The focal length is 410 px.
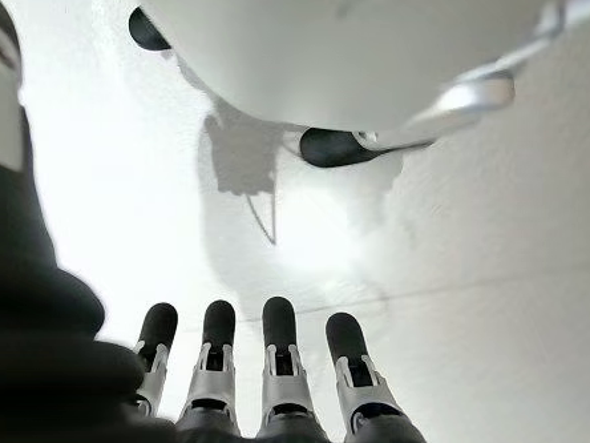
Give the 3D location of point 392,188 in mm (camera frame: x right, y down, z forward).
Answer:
(136, -47, 628)

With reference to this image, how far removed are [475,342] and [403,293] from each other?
121 millimetres

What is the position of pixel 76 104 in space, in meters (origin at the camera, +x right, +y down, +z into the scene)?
(-0.329, -0.176, 0.594)

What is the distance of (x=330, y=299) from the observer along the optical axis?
62.3 centimetres

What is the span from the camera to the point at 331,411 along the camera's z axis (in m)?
0.629

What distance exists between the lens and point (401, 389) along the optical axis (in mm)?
641

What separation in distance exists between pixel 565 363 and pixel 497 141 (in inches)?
12.85

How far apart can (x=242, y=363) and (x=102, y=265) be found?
0.262m

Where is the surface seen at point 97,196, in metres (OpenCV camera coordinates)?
(-0.301, -0.039, 0.599)

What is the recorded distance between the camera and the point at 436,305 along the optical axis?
63.8 centimetres

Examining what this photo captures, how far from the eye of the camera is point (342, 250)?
62.4 cm

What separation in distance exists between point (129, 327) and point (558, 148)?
26.11 inches

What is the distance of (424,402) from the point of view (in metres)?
0.642

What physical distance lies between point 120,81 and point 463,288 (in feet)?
1.909

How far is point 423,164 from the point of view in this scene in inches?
24.82

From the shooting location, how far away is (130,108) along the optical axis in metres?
0.598

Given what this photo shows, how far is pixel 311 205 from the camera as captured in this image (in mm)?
619

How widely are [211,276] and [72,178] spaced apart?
10.28 inches
